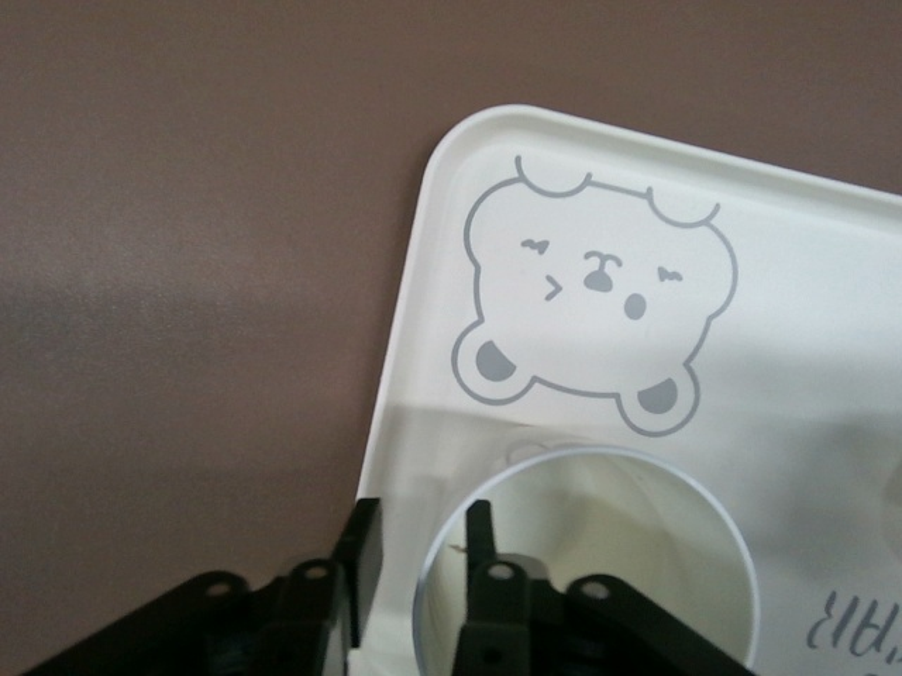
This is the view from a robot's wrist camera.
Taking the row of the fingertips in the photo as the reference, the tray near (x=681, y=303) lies above it.
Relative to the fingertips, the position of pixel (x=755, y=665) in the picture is lower.
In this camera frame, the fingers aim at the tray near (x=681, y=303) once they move up.
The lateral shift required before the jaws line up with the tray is 9.5 centimeters to the right.
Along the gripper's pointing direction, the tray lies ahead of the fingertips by 4.6 centimeters.
